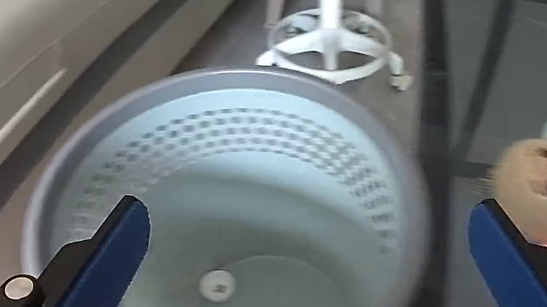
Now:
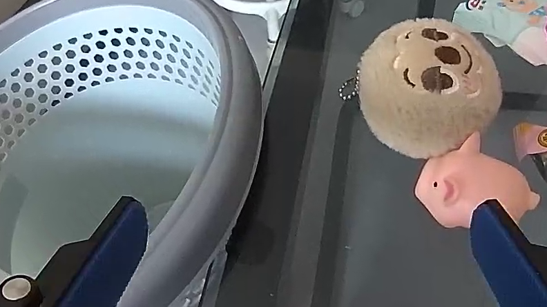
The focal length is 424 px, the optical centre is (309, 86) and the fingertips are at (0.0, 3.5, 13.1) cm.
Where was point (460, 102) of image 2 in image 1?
out of view
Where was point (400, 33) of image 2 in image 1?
[521, 150]
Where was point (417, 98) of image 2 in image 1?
[537, 201]
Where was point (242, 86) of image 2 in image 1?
[413, 189]
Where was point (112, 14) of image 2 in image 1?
[257, 96]
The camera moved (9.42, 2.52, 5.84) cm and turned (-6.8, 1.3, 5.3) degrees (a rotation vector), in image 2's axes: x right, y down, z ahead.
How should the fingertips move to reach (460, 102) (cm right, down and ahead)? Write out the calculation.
In image 1: out of view, so can't triangulate
Depth ≈ 16.8 cm
Right of the camera ≈ 6.3 cm
Down from the camera ≈ 0.7 cm
Offset = (right, down, depth) - fingertips = (6.3, 0.7, 16.8) - (0.0, 3.5, 13.1) = (6.3, -2.8, 3.7) cm
Between the fingers? no
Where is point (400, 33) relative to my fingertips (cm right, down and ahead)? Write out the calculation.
In image 1: (521, 150)
Lens distortion: too large to triangulate
Depth ≈ 20.1 cm
Right of the camera = (x - centre x) * depth / focal length = (400 - 309) * 20.1 / 424 = 4.3 cm
Down from the camera = (y - centre y) * depth / focal length = (33 - 86) * 20.1 / 424 = -2.5 cm
Offset = (right, down, depth) - fingertips = (4.3, -2.5, 20.1) - (0.0, 3.5, 13.1) = (4.3, -6.0, 7.0) cm
Between the fingers? no
